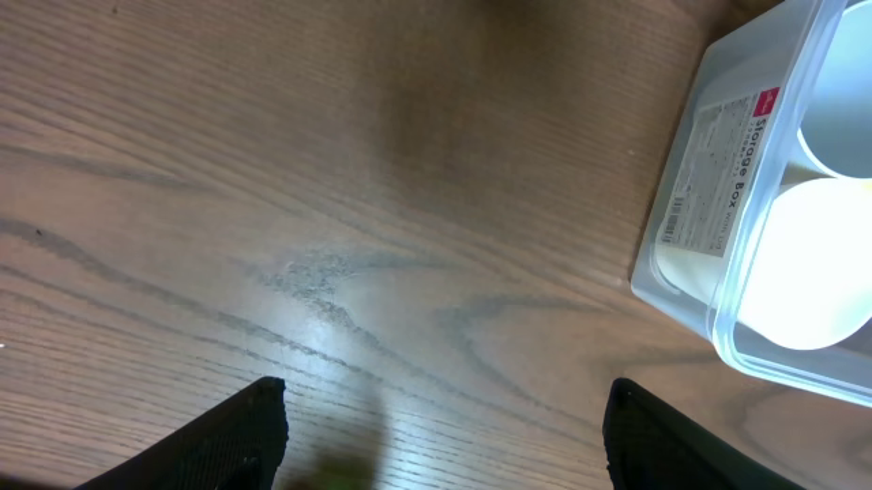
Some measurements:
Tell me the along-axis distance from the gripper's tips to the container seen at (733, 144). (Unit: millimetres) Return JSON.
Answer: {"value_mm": 132}
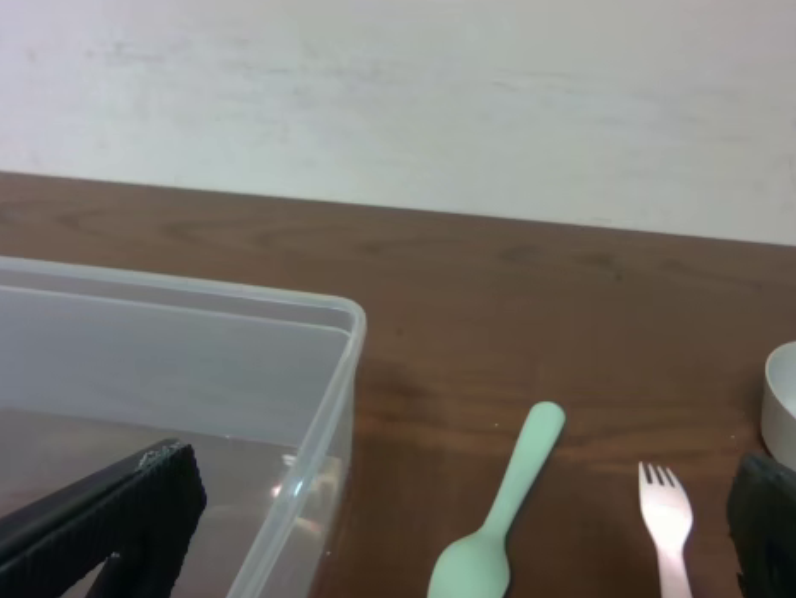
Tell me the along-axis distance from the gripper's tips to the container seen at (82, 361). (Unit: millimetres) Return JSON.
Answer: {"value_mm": 190}
